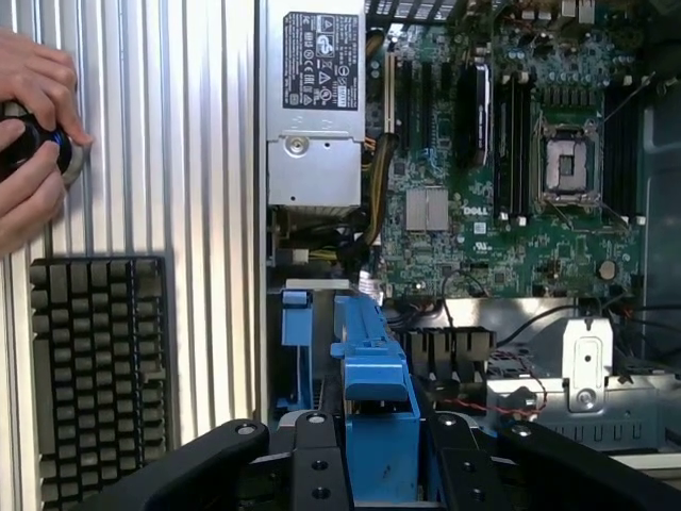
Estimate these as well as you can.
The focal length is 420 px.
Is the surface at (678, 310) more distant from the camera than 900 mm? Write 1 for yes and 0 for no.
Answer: 0
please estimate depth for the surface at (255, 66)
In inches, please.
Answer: 10.9 in.
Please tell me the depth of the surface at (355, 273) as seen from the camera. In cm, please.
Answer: 39.0 cm.
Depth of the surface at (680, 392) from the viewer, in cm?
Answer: 37.3 cm.
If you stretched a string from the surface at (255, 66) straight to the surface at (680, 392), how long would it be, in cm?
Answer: 44.9 cm.
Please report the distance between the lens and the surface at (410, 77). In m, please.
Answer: 0.428 m.
